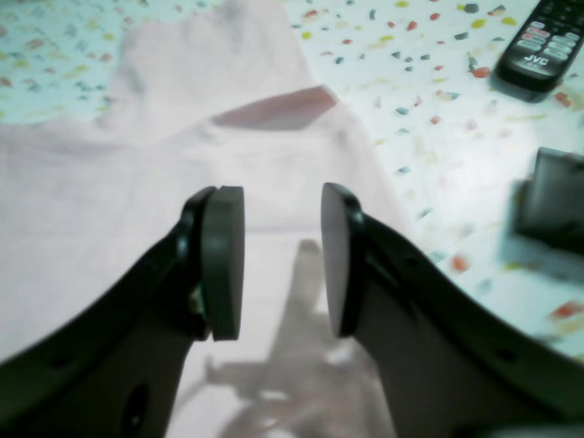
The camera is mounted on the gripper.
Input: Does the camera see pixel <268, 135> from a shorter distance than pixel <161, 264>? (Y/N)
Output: N
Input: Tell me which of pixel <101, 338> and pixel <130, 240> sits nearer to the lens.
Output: Of pixel <101, 338> and pixel <130, 240>, nearest the camera position is pixel <101, 338>.
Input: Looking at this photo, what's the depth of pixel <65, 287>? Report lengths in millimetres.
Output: The distance between the lens and pixel <65, 287> is 237 millimeters.
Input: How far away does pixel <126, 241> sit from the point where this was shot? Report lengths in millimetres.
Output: From the lens, pixel <126, 241> is about 249 millimeters away.
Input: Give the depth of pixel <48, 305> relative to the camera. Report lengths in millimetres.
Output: In camera coordinates, pixel <48, 305> has a depth of 232 millimeters.
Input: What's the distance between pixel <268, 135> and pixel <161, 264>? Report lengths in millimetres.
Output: As the crow flies, pixel <268, 135> to pixel <161, 264> is 210 millimeters.
